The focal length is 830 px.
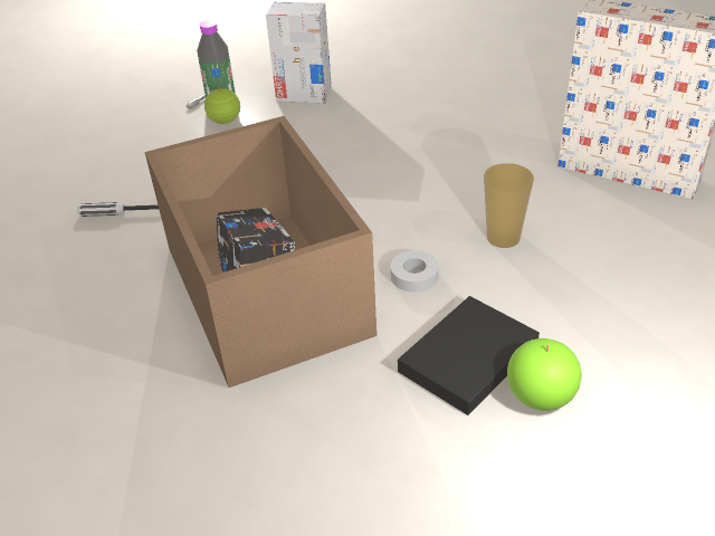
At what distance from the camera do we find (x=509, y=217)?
1147 mm

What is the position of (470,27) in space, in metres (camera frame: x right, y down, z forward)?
(0.240, -0.508, 1.746)

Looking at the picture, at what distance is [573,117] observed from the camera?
127.1 cm

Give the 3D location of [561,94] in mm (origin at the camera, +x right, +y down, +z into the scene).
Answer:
(374, -318, 1516)

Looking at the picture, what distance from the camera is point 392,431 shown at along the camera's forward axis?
3.118 ft

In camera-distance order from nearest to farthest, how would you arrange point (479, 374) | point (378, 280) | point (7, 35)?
point (479, 374), point (378, 280), point (7, 35)

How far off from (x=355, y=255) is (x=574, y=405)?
311 millimetres

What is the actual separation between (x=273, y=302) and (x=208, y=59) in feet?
2.219

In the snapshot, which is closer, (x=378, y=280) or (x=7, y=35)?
(x=378, y=280)

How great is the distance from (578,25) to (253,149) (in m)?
0.496

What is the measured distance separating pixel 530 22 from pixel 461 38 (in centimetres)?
16.1

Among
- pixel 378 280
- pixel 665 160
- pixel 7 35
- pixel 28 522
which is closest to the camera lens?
pixel 28 522

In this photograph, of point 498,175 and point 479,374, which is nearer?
point 479,374

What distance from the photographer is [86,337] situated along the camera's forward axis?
1091 mm

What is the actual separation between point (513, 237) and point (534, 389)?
31.5 cm

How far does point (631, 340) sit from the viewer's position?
1.042 m

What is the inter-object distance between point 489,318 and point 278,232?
0.287m

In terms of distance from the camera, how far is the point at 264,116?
4.938 feet

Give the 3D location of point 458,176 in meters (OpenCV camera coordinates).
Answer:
(0.163, -0.147, 1.331)

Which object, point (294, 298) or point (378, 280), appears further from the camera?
point (378, 280)

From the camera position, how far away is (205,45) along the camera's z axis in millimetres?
1461

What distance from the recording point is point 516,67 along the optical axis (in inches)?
63.06

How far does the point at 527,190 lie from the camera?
1124mm
